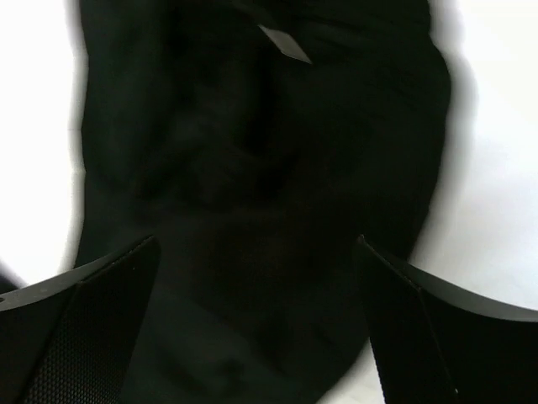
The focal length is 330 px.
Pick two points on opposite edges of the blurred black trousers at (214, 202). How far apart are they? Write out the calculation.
Actual span ≈ 25.1 cm
Endpoints: (86, 202), (429, 202)
Span in the image = 429 − 86 = 343 px
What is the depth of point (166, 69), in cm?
20.3
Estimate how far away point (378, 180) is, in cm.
21.0
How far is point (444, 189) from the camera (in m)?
0.214
